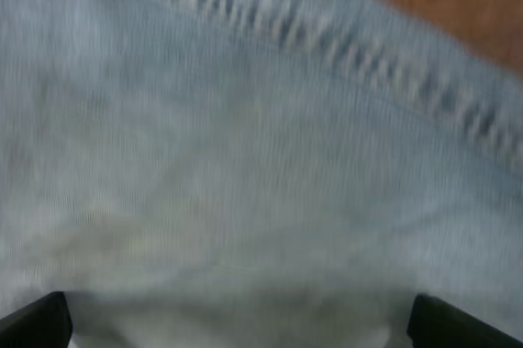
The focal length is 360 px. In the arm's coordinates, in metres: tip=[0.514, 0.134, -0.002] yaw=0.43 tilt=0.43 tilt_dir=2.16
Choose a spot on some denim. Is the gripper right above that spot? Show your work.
Denim: pixel (235, 159)
Going straight down, the gripper lands at: (250, 299)
Gap right in the picture ≈ -0.004 m
Gap up in the picture ≈ 0.041 m
Picture right, in the arm's axes = (cos(yaw), sin(yaw)) = (cos(0.43), sin(0.43)) = (0.909, 0.417)
Picture up, in the arm's axes = (-sin(yaw), cos(yaw)) = (-0.417, 0.909)
Move = gap right × picture right + gap up × picture up = -0.004 × (0.909, 0.417) + 0.041 × (-0.417, 0.909) = (-0.021, 0.036) m
Target = tip + move = (0.514, 0.134) + (-0.021, 0.036) = (0.493, 0.170) m
Distance to move = √((-0.021)² + 0.036²) = 0.042 m
Lined up (within 0.02 m)? 0.042 ≥ 0.02, so no
